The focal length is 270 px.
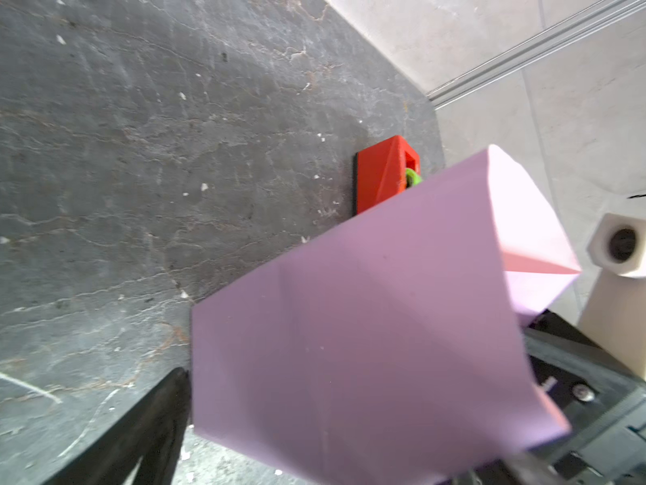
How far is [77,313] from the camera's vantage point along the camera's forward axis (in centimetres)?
14.1

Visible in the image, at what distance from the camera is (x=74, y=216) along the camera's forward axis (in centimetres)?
14.5

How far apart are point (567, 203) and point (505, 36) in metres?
0.347

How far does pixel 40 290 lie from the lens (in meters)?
0.131

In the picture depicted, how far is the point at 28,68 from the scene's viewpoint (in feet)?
0.447

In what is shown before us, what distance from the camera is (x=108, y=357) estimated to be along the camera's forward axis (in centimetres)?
14.9

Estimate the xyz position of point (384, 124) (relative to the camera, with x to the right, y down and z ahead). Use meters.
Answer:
(0.103, -0.189, 0.463)

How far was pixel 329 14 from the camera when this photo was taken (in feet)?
1.256

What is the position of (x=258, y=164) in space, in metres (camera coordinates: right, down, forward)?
(-0.061, -0.069, 0.249)

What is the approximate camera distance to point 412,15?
0.476 m

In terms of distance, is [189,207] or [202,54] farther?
[202,54]

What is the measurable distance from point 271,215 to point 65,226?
0.147m

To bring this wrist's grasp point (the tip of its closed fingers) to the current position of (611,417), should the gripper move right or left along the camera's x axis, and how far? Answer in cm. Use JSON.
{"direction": "right", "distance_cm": 14.4}

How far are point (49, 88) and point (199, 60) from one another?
111 mm

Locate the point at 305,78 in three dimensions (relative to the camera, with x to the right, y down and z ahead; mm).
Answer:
(-22, -188, 321)

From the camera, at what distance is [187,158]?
0.653 feet

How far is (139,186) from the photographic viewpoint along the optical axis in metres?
0.172

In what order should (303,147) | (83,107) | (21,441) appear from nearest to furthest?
(21,441) < (83,107) < (303,147)

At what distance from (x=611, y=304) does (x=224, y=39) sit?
34.8cm

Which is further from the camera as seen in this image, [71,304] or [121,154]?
[121,154]

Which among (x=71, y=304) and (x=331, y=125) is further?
(x=331, y=125)

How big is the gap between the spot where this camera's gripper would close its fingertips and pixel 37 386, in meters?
0.139

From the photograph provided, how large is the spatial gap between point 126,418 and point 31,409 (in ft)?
0.374

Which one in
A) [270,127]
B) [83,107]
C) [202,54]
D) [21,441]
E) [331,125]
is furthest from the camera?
[331,125]

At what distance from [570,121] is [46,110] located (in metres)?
0.815

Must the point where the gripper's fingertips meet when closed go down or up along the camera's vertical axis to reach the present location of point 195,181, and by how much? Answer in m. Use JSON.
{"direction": "up", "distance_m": 0.091}

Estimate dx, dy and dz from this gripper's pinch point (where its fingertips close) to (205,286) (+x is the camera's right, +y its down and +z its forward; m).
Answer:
(-0.080, -0.016, 0.100)
